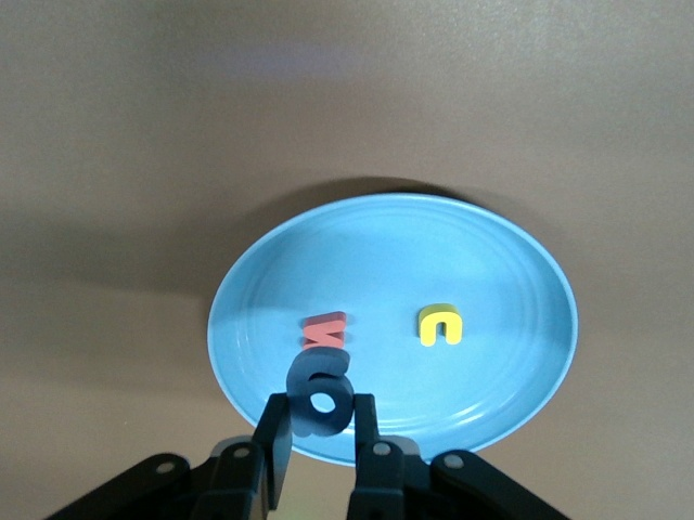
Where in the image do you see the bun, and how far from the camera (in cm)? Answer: I can't answer that: there isn't a bun in the photo.
Locate a red letter and estimate the distance from the camera (cm). Answer: (326, 329), 23.6 cm
Distance of the spot at pixel (166, 151) from camera < 10 cm? Answer: No
How far away does the small dark blue letter sit from the point where this was shot? Answer in cm. Answer: Roughly 14.6 cm
Give the pixel coordinates of a yellow letter. Answer: (439, 312)
What distance is the spot at pixel (676, 283) from the camera at? Answer in cm. Answer: Roughly 22.7 cm
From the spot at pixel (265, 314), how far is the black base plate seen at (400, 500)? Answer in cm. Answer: This photo doesn't show any black base plate.
Point to the blue plate, then give the depth in cm. Answer: (511, 325), 23.4 cm
